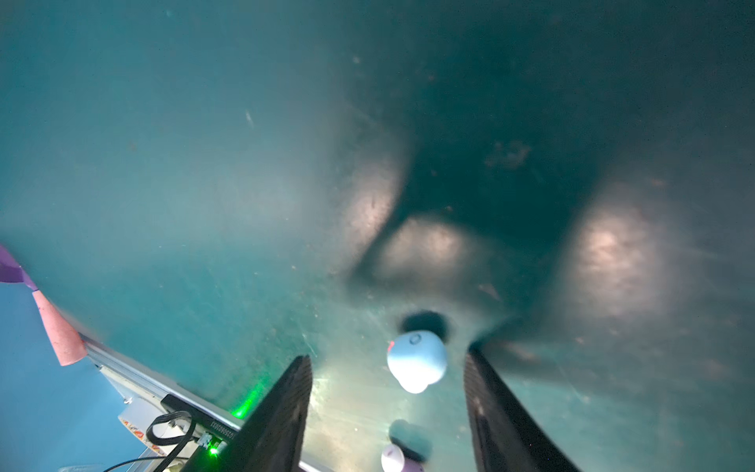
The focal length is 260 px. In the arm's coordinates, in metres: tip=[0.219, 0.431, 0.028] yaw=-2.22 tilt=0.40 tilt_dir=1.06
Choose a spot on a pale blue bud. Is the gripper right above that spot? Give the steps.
Pale blue bud: at (416, 359)
Spot straight below the gripper: (393, 338)
Gap right in the image ~ 0.012 m
Gap up in the image ~ 0.012 m, ignoring height (the point only appears below the landing spot because of the viewpoint)
Image right, in the arm's axes = (cos(yaw), sin(yaw)) = (cos(-2.22), sin(-2.22)) = (-0.605, -0.797)
Image up, in the arm's axes = (-sin(yaw), cos(yaw)) = (0.797, -0.605)
Move = gap right * image right + gap up * image up = 0.012 * (-0.605, -0.797) + 0.012 * (0.797, -0.605) = (0.002, -0.017) m
Target = tip + move = (0.219, 0.431) + (0.002, -0.017) = (0.221, 0.414) m
Length of the move = sqrt(0.002**2 + (-0.017)**2) = 0.017 m
Lined up (within 0.02 m)? 0.017 < 0.02, so yes
